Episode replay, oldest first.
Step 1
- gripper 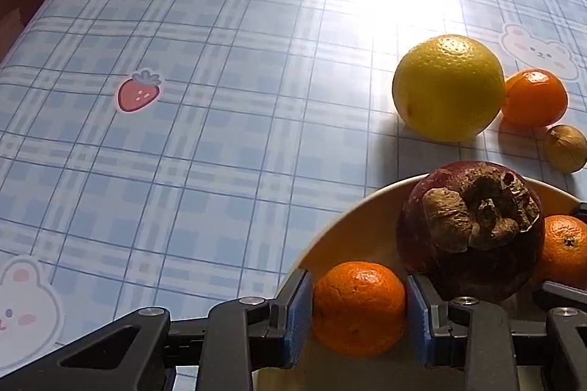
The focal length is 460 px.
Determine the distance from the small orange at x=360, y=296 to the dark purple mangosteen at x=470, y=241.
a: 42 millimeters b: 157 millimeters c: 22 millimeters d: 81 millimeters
a
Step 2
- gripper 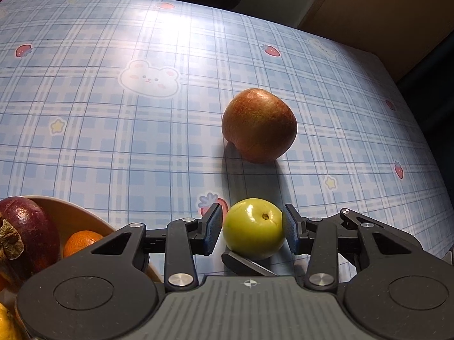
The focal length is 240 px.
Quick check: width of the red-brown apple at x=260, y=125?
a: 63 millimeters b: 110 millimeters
a
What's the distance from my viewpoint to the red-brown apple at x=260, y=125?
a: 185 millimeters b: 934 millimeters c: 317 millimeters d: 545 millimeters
a
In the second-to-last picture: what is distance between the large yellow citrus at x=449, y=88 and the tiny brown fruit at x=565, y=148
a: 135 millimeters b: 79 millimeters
b
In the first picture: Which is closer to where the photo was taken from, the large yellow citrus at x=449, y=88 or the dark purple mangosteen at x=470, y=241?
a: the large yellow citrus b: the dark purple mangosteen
b
